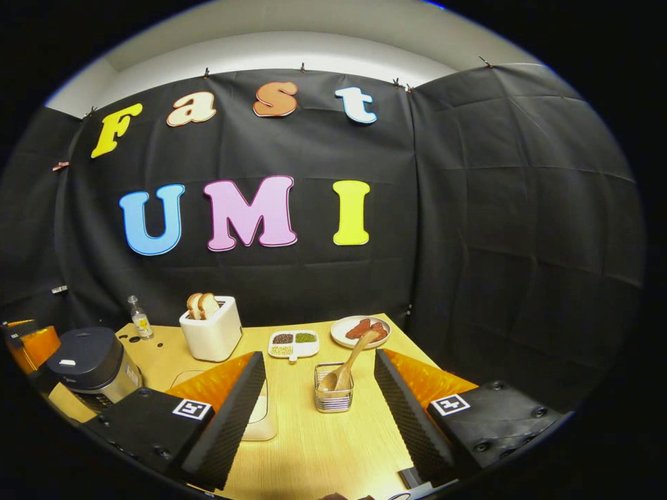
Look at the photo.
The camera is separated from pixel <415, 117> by 1.044 m.
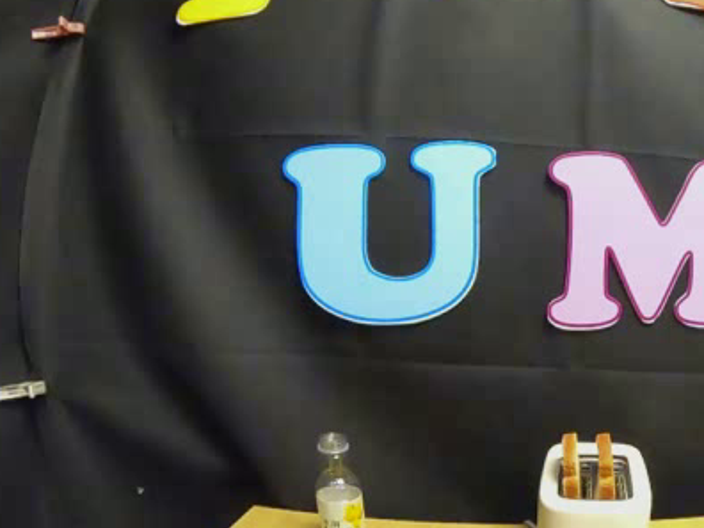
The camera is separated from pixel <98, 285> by 0.942 m.
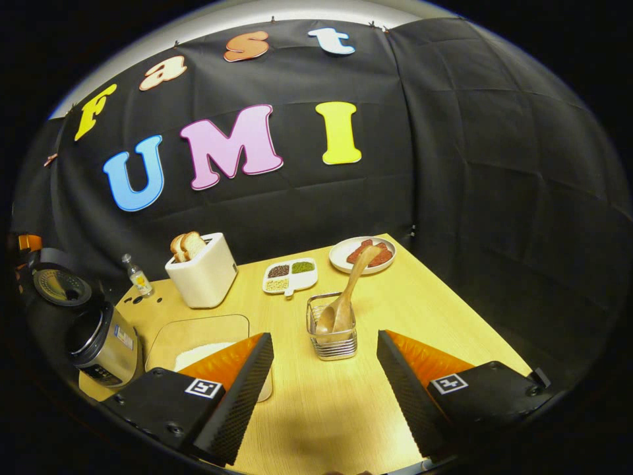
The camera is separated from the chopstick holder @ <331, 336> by 0.287 m.
